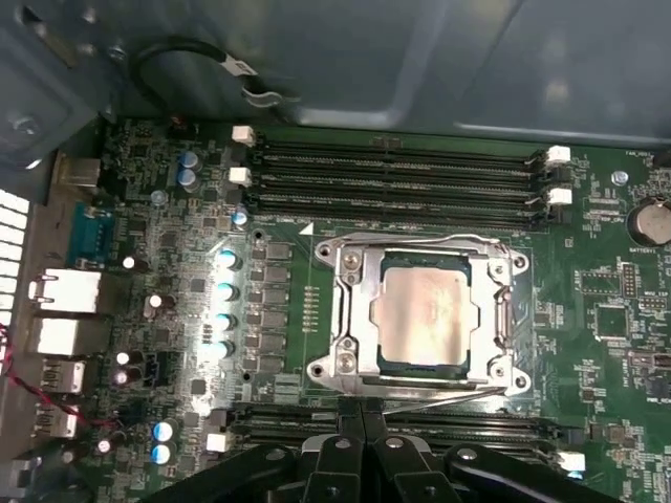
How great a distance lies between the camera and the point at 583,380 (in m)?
0.193

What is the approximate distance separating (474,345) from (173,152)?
0.170 m

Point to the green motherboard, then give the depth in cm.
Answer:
(588, 335), 19.6 cm

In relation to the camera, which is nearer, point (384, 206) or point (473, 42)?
point (473, 42)

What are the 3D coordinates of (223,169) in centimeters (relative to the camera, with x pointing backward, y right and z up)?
(-20.4, -5.4, 4.3)

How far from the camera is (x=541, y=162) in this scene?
197mm

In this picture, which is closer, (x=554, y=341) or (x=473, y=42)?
(x=473, y=42)

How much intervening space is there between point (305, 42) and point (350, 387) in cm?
14.4

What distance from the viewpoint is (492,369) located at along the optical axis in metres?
0.185

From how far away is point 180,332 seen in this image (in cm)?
19.2

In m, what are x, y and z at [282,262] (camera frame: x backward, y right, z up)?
(-0.196, -0.024, -0.003)

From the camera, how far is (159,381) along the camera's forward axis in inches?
7.18

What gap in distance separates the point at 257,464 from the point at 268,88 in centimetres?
15.3

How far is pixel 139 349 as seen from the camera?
0.190 meters

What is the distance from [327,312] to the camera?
194mm

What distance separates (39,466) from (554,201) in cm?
24.6

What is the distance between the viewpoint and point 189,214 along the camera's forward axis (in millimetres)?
200

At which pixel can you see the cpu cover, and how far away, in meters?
(351, 314), 0.190 meters

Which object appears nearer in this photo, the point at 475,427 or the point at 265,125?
the point at 475,427

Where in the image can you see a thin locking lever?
(457, 398)
